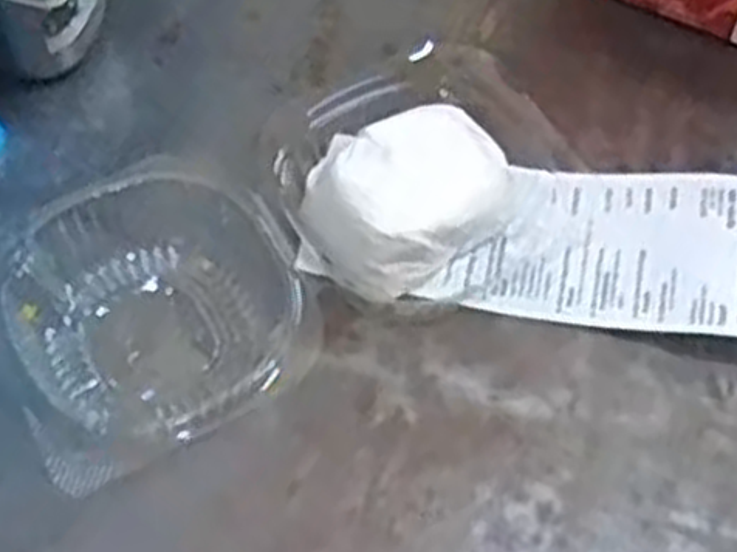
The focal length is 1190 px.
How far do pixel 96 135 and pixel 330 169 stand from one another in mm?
125

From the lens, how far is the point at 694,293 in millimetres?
508

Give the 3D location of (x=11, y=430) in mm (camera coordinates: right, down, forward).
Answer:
(-148, 64, 489)

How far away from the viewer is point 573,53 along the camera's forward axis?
0.596 meters

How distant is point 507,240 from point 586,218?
0.038 m

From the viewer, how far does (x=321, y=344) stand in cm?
50.7

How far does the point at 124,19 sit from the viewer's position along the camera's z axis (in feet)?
1.955

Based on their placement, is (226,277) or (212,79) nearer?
(226,277)

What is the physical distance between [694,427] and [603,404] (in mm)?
38

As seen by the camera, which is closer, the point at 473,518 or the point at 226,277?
the point at 473,518

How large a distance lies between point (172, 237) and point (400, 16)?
0.163 metres

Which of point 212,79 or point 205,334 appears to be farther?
point 212,79

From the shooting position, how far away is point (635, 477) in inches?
19.15

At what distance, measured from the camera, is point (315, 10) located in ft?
2.003

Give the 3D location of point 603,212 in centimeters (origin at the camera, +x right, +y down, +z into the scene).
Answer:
(10.6, -2.9, 54.0)

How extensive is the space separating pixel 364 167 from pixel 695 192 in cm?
14.8

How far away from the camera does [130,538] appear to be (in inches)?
18.29

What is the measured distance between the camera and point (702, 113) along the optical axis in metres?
0.571

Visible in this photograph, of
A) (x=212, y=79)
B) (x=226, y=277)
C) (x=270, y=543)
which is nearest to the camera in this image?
(x=270, y=543)

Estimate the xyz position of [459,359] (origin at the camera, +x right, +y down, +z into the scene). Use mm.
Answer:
(39, 36, 510)

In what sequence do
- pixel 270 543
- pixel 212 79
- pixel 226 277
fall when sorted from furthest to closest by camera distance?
pixel 212 79 → pixel 226 277 → pixel 270 543

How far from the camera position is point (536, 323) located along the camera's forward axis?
0.521m

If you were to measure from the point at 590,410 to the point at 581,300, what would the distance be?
0.164 feet
